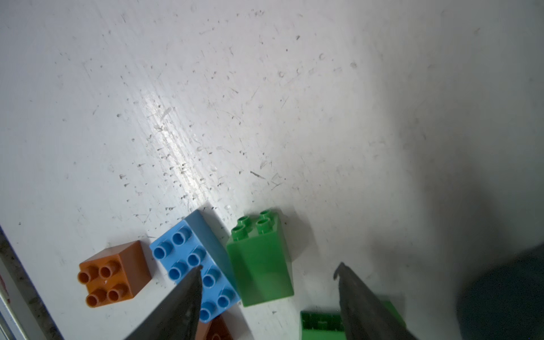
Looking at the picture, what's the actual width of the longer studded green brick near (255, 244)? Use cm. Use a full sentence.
In reality, the longer studded green brick near (255, 244) is 3.4 cm wide.
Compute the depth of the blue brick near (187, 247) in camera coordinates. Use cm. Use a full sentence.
The range from the camera to the blue brick near (187, 247) is 12.8 cm.
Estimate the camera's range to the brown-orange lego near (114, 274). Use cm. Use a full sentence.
The brown-orange lego near (114, 274) is at a depth of 12.9 cm.
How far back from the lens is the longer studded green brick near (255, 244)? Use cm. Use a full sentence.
The camera sees the longer studded green brick near (255, 244) at a depth of 11.4 cm.
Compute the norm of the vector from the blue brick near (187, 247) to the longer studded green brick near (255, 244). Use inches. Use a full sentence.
The actual distance between the blue brick near (187, 247) and the longer studded green brick near (255, 244) is close to 1.9 in.
